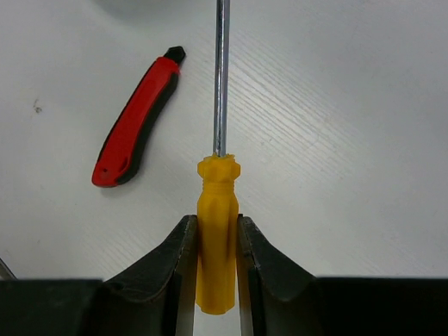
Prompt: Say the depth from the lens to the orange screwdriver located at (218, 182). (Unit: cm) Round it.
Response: 13 centimetres.

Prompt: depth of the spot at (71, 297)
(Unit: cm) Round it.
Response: 3 centimetres.

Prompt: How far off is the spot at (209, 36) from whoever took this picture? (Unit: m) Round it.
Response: 0.35 metres.

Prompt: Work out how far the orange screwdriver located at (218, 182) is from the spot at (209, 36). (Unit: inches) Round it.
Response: 10 inches.

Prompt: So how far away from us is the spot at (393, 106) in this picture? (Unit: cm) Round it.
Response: 30 centimetres.

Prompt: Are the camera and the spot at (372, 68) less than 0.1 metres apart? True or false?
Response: False.

